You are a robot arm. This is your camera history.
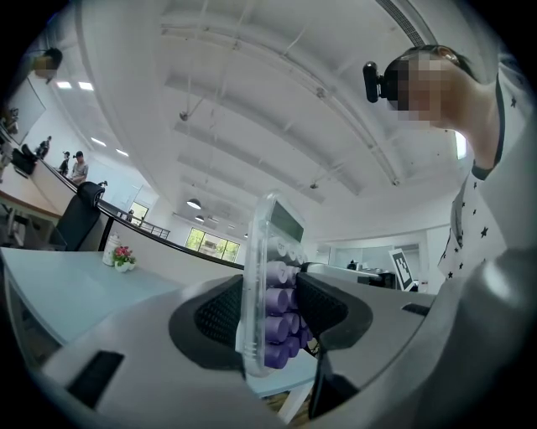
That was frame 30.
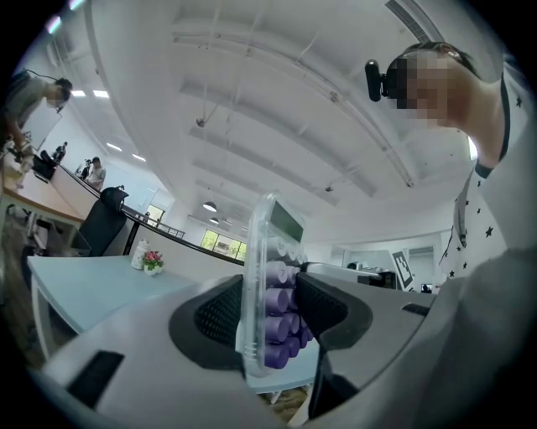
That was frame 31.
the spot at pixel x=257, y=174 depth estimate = 4.2 metres
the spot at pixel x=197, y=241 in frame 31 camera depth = 5.8 metres
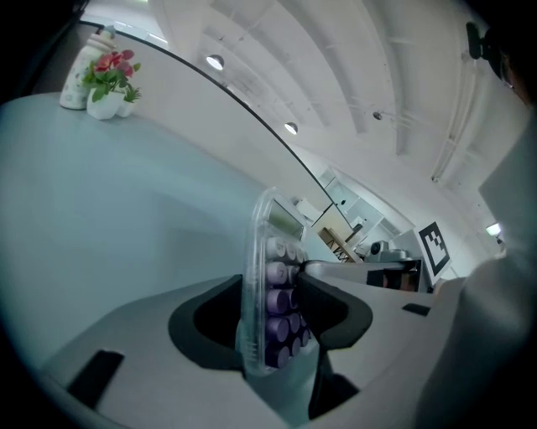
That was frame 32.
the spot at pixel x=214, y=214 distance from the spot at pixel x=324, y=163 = 4.7 metres
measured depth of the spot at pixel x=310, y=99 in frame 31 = 1.7 metres
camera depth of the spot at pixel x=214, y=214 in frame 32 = 0.2 metres
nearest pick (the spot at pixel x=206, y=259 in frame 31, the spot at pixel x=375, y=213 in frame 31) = the spot at pixel x=206, y=259 in frame 31
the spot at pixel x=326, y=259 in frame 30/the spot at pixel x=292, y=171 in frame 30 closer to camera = the spot at pixel x=292, y=171 in frame 30
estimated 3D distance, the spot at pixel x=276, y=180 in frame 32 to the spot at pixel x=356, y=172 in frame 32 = 3.6 metres
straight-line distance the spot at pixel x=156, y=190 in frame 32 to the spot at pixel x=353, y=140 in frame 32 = 4.8 metres
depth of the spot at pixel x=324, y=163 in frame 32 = 4.1 metres
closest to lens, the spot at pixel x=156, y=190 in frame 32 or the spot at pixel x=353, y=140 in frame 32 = the spot at pixel x=156, y=190 in frame 32
